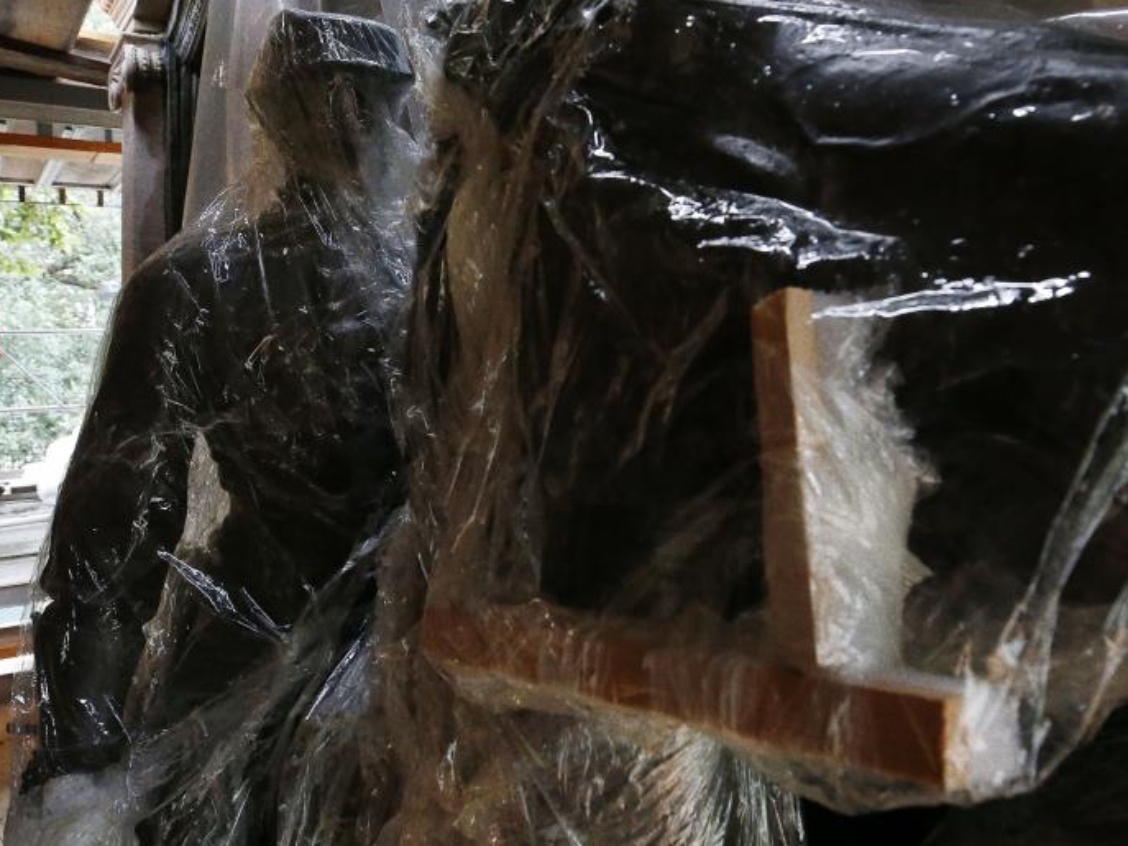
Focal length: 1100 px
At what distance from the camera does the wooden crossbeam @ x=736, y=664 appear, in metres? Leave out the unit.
1.32
